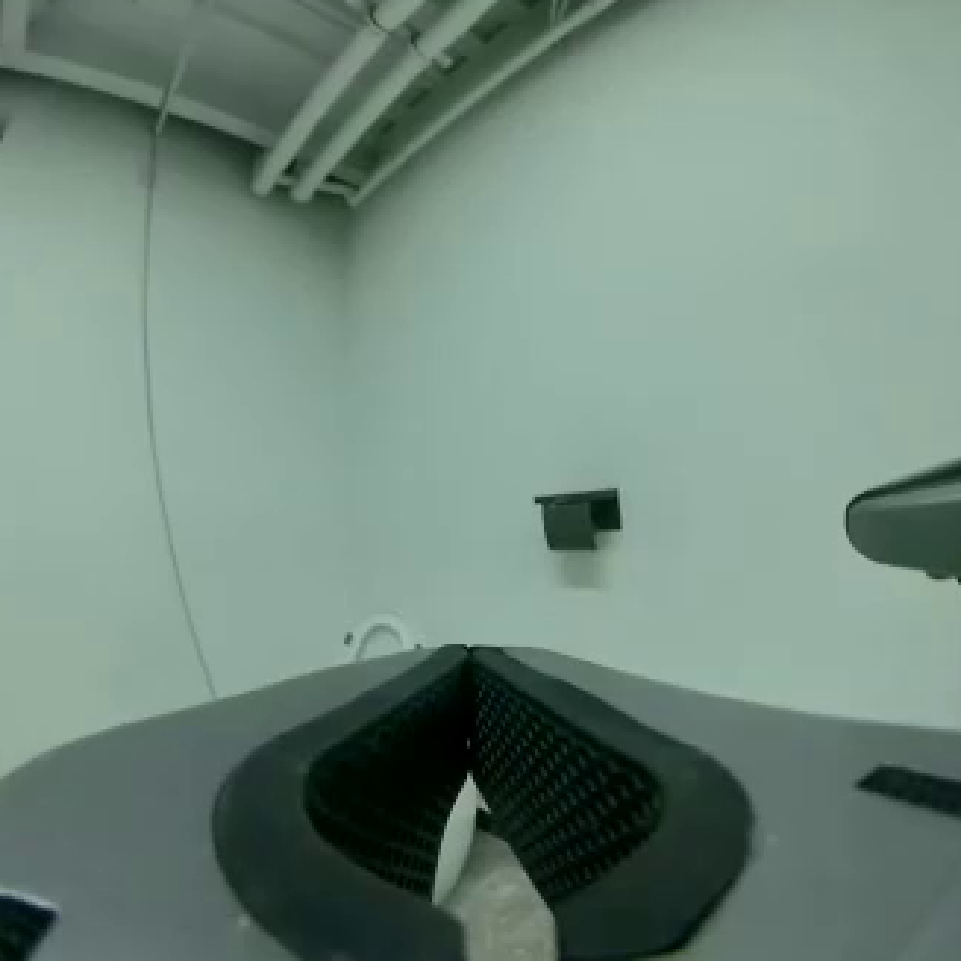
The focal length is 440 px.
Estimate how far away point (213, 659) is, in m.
1.339
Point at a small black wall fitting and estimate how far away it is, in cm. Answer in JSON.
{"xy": [577, 515], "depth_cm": 100.3}
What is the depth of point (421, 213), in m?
1.677
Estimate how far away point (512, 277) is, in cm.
131.8
